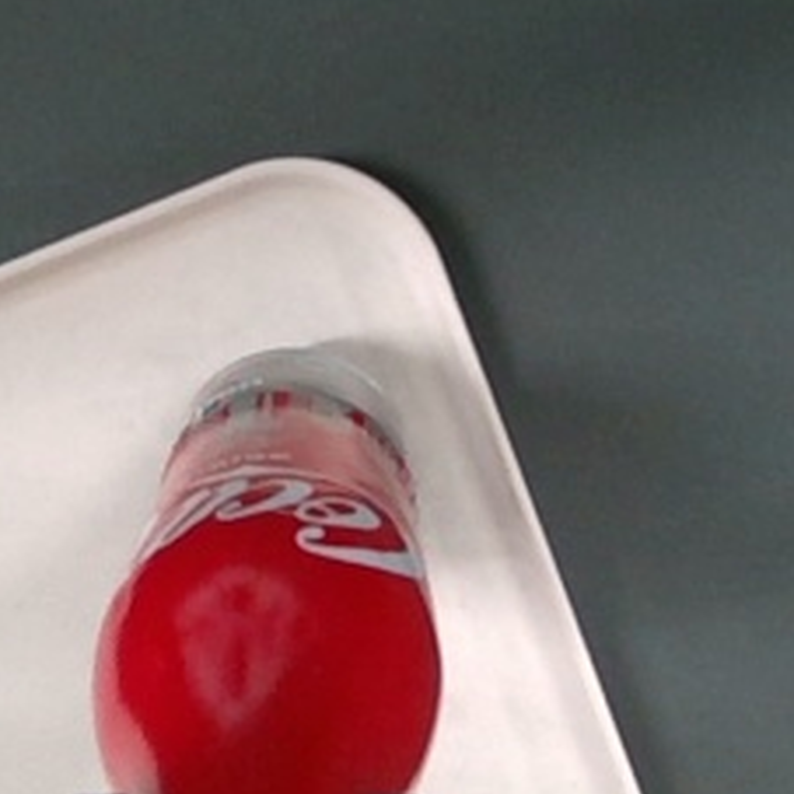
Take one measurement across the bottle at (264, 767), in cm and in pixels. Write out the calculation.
True size ≈ 3.9 cm
Edges: (105, 766), (417, 769)
Apparent size = √((417 - 105)² + (769 - 766)²) = 312 px
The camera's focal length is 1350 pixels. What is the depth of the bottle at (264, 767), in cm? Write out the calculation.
Distance = focal length × true size / apparent size = 1350 × 3.9 / 312 = 16.9 cm
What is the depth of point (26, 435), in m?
0.317
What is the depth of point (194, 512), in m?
0.197
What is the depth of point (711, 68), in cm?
29.3
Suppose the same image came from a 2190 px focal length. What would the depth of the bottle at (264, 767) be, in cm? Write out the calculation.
Distance = focal length × true size / apparent size = 2190 × 3.9 / 312 = 27.4 cm
